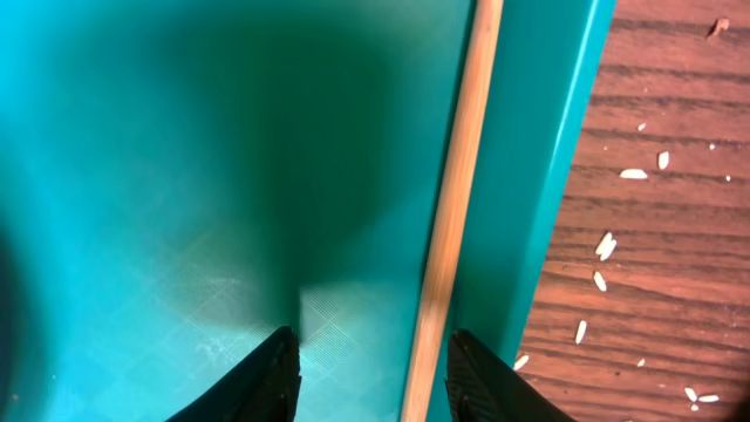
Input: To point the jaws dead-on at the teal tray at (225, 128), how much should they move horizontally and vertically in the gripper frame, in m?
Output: left by 0.032; up by 0.053
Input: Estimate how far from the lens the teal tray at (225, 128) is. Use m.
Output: 0.083
